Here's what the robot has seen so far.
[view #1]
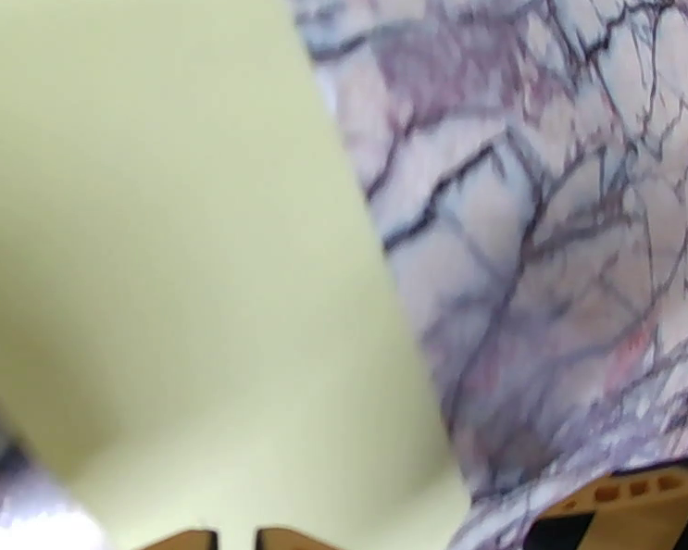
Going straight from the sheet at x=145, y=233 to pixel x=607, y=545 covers 0.174 m.
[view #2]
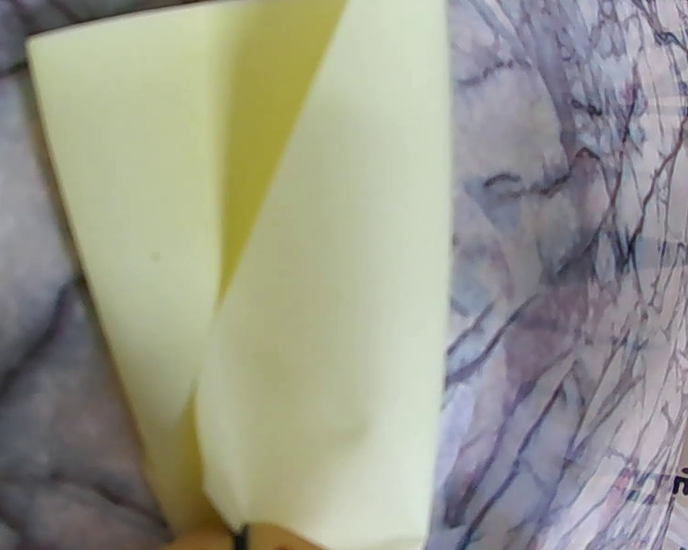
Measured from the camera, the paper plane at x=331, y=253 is 0.087 m away.
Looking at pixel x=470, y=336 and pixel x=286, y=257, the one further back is pixel x=470, y=336.
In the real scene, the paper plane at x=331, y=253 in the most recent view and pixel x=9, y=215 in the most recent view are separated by 0.043 m, point to point.
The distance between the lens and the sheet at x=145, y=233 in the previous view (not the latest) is 0.115 m.
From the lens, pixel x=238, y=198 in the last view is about 0.081 m away.
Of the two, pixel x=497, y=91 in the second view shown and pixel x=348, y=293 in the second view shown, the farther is pixel x=497, y=91 in the second view shown.
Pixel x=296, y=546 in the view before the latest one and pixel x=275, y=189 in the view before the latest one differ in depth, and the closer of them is pixel x=296, y=546 in the view before the latest one.
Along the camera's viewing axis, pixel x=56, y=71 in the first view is 0.098 m out.
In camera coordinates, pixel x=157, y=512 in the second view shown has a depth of 0.085 m.
